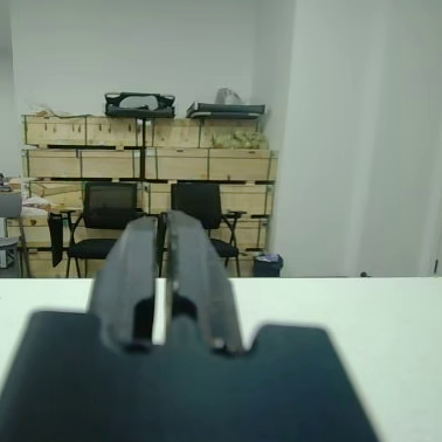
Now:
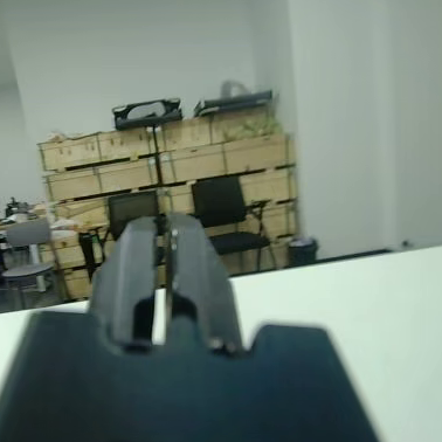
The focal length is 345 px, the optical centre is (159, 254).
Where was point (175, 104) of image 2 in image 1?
[169, 101]
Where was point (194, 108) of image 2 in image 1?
[187, 108]
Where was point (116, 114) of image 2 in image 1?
[108, 100]
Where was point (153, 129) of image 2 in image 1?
[143, 122]
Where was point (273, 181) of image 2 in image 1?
[251, 194]
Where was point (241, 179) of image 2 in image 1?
[221, 187]
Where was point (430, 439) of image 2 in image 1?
out of view
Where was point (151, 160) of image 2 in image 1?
[136, 153]
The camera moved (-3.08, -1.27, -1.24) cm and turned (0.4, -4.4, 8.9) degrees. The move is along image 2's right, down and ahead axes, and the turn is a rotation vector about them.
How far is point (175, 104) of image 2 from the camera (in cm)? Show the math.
Same point in image 1: (169, 101)
Lens distortion: small
Without the rotation = (169, 101) rotated by (-0.4, 4.4, -8.9) degrees = (172, 102)
Disparity in x = 172 - 175 = -3 px, too small to triangulate
Depth ≈ 302.3 cm
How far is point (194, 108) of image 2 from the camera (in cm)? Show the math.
Same point in image 1: (187, 108)
Lens distortion: small
Without the rotation = (187, 108) rotated by (-0.4, 4.4, -8.9) degrees = (191, 105)
Disparity in x = 191 - 194 = -3 px, too small to triangulate
Depth ≈ 313.4 cm
